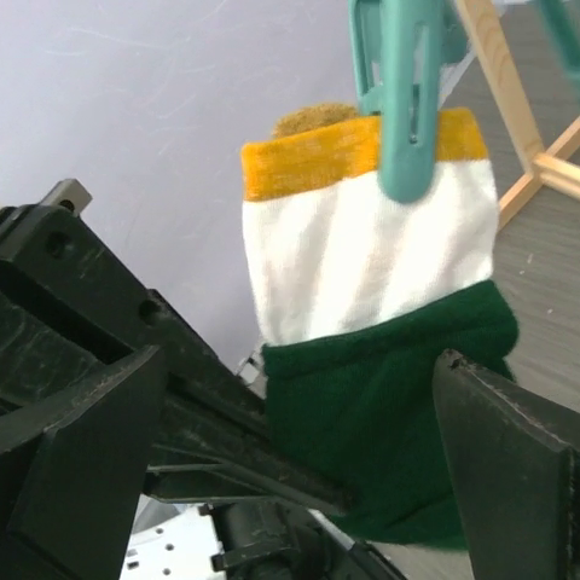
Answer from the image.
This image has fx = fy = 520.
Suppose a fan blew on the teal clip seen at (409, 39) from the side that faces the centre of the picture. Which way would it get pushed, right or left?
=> right
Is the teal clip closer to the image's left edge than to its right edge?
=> no
